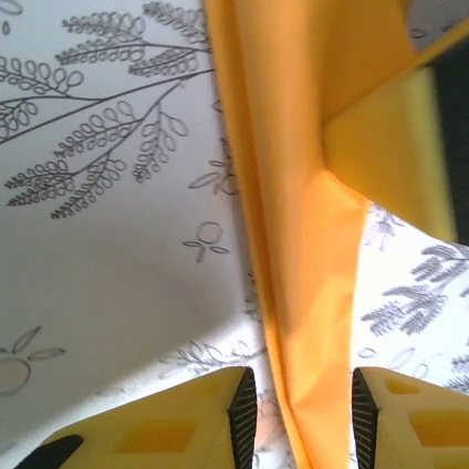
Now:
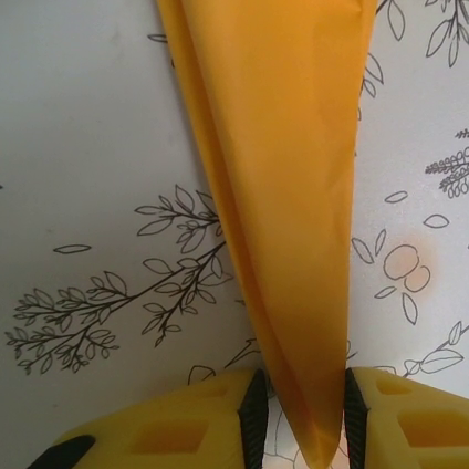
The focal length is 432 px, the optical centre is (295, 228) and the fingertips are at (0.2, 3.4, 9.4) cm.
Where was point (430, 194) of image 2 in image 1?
[364, 334]
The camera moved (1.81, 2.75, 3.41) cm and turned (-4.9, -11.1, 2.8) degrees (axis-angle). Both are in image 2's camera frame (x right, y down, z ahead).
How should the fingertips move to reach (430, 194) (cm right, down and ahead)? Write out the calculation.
In image 1: (364, 334)
Lens distortion: small
Without the rotation = (364, 334) rotated by (4.9, 11.1, -2.8) degrees = (456, 294)
Disparity in y = 294 − 194 = 100 px
Pixels from centre = 294 − 228 = 66 px
Depth = (focal length × move down − pixels from centre × move ahead) ÷ disparity = (432 × 2.75 − 66 × 3.41) ÷ 100 = (1188 − 225.06) ÷ 100 = 962.94 ÷ 100 = 9.6 cm
Right of the camera = (x − centre x) × depth ÷ focal length = (430 − 295) × 9.6 ÷ 432 = 3.0 cm
Down from the camera = (y − centre y) × depth ÷ focal length = (194 − 228) × 9.6 ÷ 432 = -0.8 cm
Offset = (right, down, depth) − fingertips = (3.0, -0.8, 9.6) − (0.2, 3.4, 9.4) = (2.8, -4.2, 0.2) cm
Between the fingers? no
